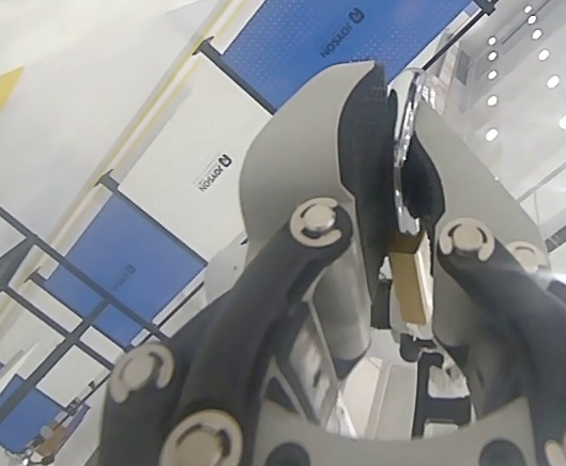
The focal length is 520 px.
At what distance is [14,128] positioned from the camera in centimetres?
234.3

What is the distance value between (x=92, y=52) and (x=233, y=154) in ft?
5.95

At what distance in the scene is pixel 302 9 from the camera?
126.21 inches

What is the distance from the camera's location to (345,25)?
10.339 feet

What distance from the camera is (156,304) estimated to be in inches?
203.31

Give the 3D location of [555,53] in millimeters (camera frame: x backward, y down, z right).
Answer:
(-7364, -2837, 4390)

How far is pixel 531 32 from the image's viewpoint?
25.749 feet

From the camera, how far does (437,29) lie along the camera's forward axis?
2.94 metres

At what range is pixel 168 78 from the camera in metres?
3.76

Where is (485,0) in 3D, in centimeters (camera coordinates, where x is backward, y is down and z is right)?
(-271.6, -136.4, 116.8)

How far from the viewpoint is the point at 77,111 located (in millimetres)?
2793

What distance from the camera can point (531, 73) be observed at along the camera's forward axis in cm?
771.4

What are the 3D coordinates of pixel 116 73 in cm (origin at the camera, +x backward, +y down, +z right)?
(-276.3, -81.5, -85.4)
